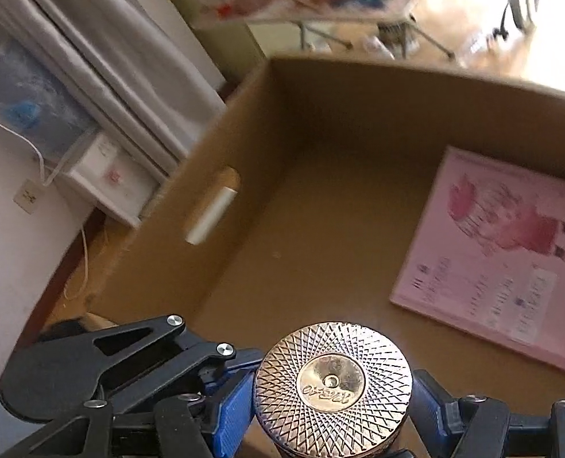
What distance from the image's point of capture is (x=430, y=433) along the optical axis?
9.1cm

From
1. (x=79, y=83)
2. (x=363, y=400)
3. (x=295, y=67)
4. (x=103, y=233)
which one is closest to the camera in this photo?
(x=363, y=400)

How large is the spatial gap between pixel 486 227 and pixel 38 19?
1001 millimetres

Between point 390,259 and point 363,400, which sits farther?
point 390,259

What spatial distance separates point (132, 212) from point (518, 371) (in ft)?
3.81

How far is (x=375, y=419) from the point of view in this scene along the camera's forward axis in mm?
102

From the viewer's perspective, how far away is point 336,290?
35.6 cm

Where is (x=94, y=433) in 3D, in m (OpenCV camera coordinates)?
(-0.038, 0.038, 0.071)

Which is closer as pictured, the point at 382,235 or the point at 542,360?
the point at 542,360

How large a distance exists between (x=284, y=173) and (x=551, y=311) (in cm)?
27.7

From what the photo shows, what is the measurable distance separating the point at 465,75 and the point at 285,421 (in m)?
0.27

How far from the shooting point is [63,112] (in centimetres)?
100.3

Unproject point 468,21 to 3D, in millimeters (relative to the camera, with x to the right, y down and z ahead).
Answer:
(558, -668, 1146)

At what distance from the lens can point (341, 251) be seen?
1.232 feet

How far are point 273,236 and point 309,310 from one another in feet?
0.28

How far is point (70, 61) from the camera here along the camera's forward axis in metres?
0.89

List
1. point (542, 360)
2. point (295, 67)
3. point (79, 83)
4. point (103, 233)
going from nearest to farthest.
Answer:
point (542, 360)
point (295, 67)
point (79, 83)
point (103, 233)

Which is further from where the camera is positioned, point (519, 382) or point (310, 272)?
point (310, 272)

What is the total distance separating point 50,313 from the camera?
1.27 meters

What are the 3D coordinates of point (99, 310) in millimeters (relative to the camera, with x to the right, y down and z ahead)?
(-144, 60, 310)

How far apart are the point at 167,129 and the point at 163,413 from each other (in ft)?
3.58

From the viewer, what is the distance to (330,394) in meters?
0.11

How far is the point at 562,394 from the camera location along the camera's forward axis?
24.7 centimetres
